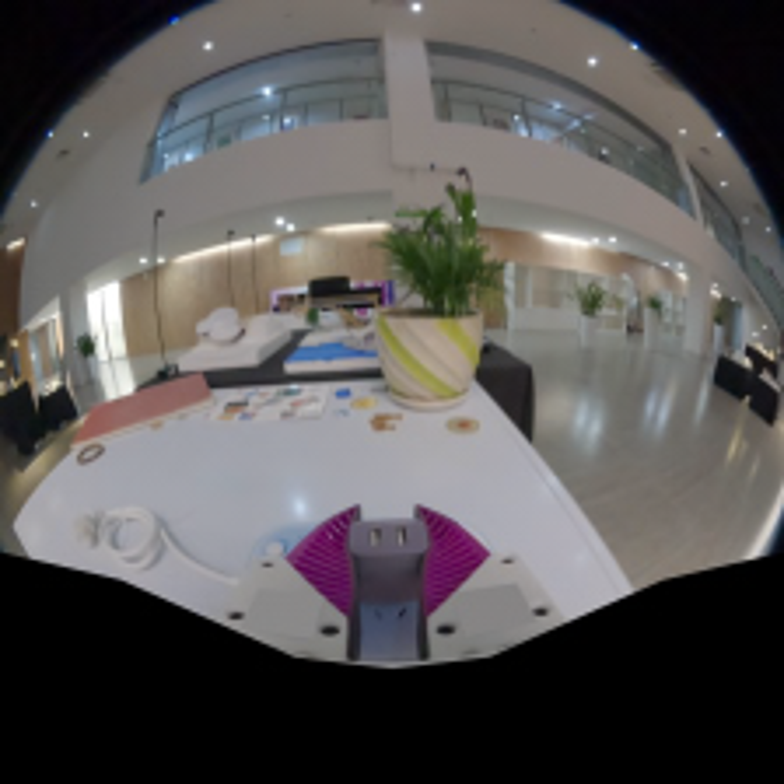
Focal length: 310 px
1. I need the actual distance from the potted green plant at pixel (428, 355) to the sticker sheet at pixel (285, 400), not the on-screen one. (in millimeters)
Roughly 294 mm.
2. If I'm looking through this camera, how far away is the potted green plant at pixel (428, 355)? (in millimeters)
Roughly 435 mm.
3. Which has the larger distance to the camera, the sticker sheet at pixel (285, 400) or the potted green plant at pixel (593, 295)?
The potted green plant.
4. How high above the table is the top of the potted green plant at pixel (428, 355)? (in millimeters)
Roughly 345 mm.
